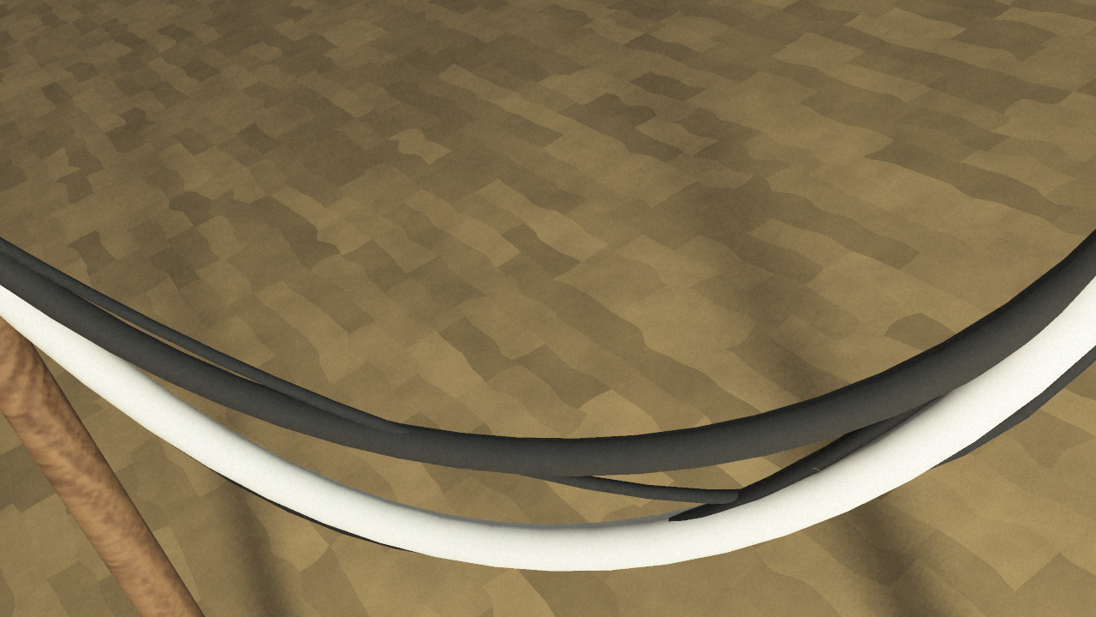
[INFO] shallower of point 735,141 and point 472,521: point 472,521
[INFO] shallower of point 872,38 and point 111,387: point 111,387
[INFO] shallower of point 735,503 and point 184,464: point 735,503
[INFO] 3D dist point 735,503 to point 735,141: 71 centimetres
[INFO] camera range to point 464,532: 32 centimetres
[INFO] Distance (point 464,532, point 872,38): 83 centimetres
